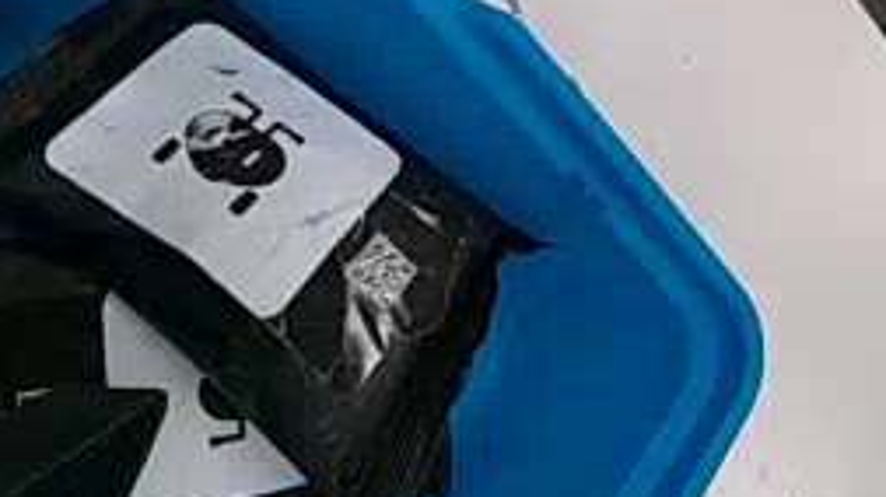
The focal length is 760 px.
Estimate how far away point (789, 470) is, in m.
0.30
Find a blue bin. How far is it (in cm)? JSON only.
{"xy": [611, 390], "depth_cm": 21.3}
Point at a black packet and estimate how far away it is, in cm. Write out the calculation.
Position in the image: (295, 250)
Edge pixels: (32, 63), (460, 385)
Size in the image = √((460 − 32)² + (385 − 63)²) = 536 px
Physical size ≈ 13.3 cm
Depth = focal length × physical size ÷ size in the image = 760 × 13.3 ÷ 536 = 18.9 cm
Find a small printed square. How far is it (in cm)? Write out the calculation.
Position in the image: (379, 271)
Edge pixels: (359, 256), (401, 293)
Size in the image = √((401 − 359)² + (293 − 256)²) = 56 px
Physical size ≈ 1.3 cm
Depth = focal length × physical size ÷ size in the image = 760 × 1.3 ÷ 56 = 17.6 cm
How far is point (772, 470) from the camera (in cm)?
29.3
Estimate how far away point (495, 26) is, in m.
0.18
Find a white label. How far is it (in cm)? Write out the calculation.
Position in the image: (215, 148)
Edge pixels: (119, 84), (338, 240)
Size in the image = √((338 − 119)² + (240 − 84)²) = 269 px
Physical size ≈ 6.4 cm
Depth = focal length × physical size ÷ size in the image = 760 × 6.4 ÷ 269 = 18.1 cm
